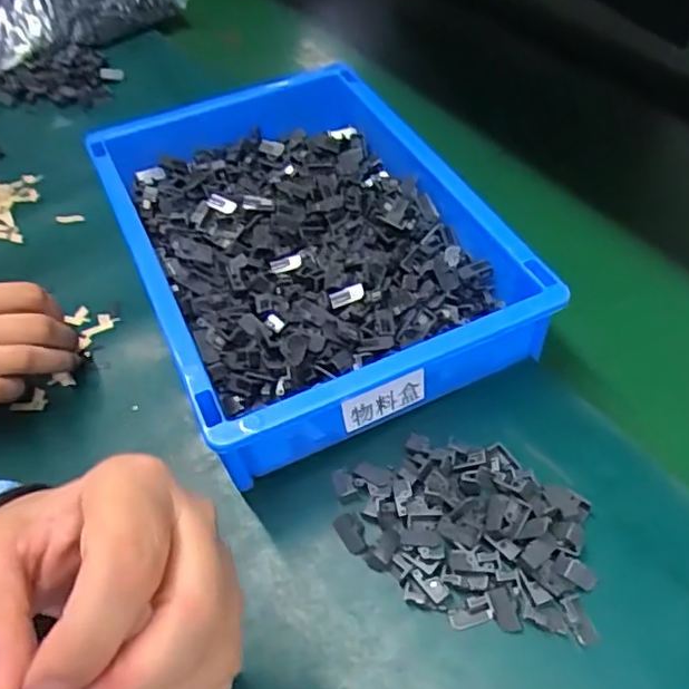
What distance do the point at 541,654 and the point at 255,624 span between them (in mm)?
141

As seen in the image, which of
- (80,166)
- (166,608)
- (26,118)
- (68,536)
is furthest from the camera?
(26,118)

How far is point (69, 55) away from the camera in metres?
0.712

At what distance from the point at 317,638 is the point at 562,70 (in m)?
0.549

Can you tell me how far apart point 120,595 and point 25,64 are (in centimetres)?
71.5

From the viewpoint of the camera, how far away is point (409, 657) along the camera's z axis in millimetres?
293

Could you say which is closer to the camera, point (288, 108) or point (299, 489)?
point (299, 489)

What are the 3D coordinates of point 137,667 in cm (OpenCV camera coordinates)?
(-5.1, 8.0, 15.5)

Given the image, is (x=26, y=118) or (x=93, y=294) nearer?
(x=93, y=294)

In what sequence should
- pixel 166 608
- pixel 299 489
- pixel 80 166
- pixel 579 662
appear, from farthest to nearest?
pixel 80 166 → pixel 299 489 → pixel 579 662 → pixel 166 608

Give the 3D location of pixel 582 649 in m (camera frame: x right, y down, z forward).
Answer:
(0.112, 0.144, 0.279)

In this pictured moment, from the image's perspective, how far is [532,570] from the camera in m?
0.296

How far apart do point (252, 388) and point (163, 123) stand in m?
0.250

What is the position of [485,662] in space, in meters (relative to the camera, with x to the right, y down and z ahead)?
(0.067, 0.152, 0.285)

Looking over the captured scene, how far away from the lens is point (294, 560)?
337mm

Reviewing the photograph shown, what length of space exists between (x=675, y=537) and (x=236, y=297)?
11.32 inches

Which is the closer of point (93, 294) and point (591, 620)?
point (591, 620)

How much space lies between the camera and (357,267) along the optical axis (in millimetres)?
418

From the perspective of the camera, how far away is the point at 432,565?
1.016 feet

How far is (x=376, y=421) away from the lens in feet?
1.205

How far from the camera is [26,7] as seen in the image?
744mm

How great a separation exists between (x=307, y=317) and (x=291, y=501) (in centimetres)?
10.9

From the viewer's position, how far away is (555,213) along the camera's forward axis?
0.492 metres
